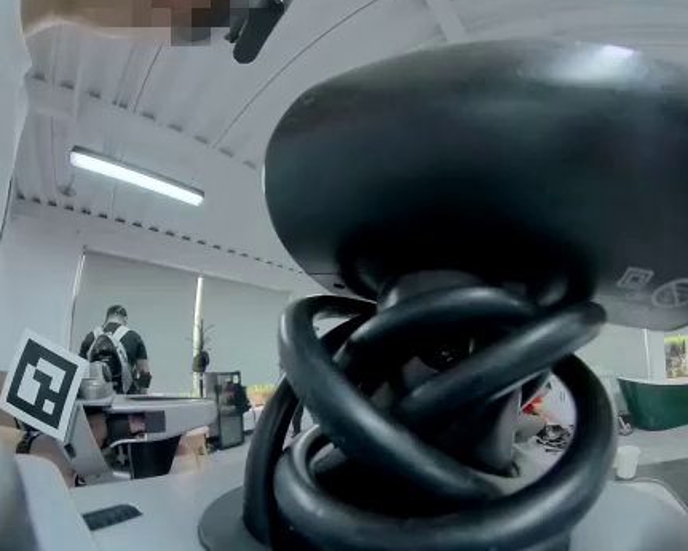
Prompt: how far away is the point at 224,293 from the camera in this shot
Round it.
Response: Approximately 389 cm

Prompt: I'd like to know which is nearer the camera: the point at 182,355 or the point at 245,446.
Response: The point at 245,446

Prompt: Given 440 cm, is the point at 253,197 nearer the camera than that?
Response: Yes

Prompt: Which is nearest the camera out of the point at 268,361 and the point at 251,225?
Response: The point at 251,225

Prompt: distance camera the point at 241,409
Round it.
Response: Approximately 308 cm

